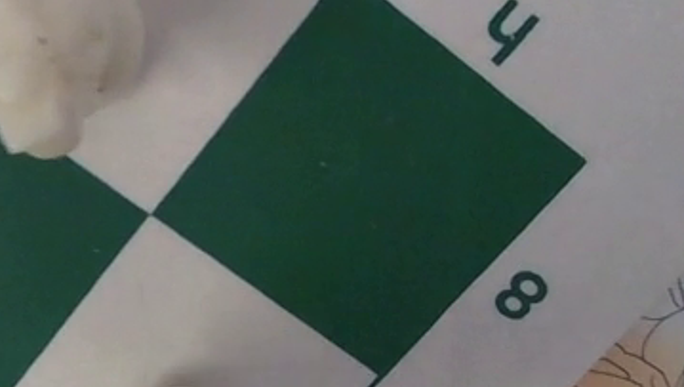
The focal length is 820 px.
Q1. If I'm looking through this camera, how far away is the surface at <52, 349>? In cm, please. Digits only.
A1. 10.2

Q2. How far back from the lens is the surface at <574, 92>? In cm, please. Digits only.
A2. 10.2

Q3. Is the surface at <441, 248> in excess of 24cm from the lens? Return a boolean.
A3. False

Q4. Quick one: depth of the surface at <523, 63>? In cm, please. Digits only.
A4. 10.0

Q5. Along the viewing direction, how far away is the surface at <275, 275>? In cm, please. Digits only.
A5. 10.4

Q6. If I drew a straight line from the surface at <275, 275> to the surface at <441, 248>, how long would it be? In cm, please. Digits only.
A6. 2.1

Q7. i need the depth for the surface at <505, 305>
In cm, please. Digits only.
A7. 10.9

